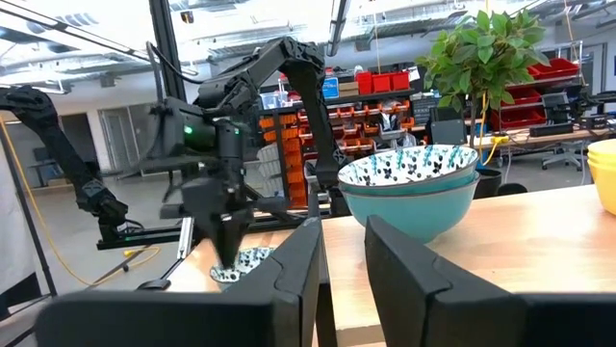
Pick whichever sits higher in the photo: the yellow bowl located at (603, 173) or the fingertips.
The yellow bowl located at (603, 173).
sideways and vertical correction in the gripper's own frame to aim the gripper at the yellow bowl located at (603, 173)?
Right 24.5 centimeters and down 3.5 centimeters.
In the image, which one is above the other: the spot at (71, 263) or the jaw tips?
The jaw tips.
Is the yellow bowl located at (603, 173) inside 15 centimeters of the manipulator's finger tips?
No.
